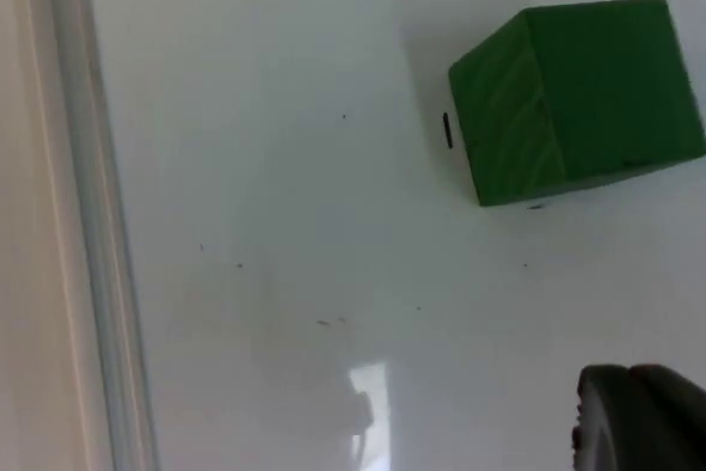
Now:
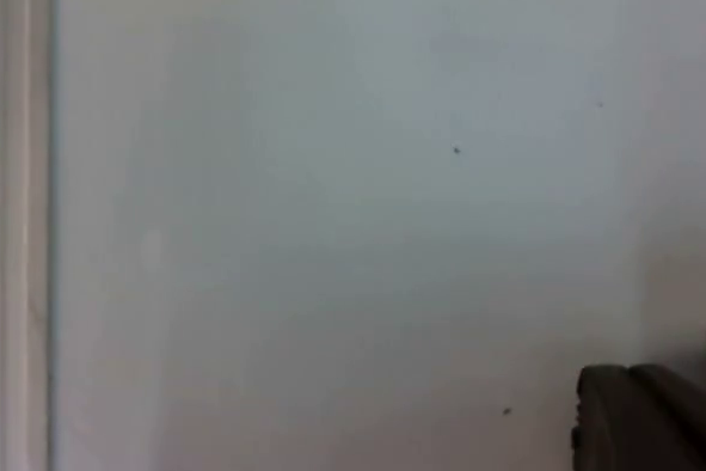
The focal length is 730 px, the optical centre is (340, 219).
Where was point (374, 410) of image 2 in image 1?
[280, 128]
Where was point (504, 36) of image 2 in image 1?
out of view
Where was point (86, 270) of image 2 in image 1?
[117, 64]
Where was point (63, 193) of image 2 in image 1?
[100, 25]
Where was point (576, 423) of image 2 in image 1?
on the gripper
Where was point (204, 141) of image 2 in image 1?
out of view
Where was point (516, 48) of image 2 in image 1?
out of view
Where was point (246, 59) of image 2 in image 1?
out of view
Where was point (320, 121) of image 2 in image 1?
out of view
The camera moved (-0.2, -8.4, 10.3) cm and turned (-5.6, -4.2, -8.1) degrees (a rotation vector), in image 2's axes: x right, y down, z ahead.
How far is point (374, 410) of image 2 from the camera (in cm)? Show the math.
Match in image 1: (280, 128)
Lens distortion: small
Without the rotation = (280, 128) rotated by (5.6, 4.2, 8.1) degrees = (352, 51)
Parallax in y = 51 - 410 = -359 px
Pixels from centre = 51 - 219 = -168 px
Depth = (focal length * move down - pixels from centre * move ahead) / parallax = (730 * (-8.4) - (-168) * 10.3) / (-359) = (-6132 - (-1730.4)) / (-359) = -4401.6 / (-359) = 12.3 cm
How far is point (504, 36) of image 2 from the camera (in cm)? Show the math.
Match in image 1: out of view, so can't triangulate
Depth by eye ≈ 13.6 cm
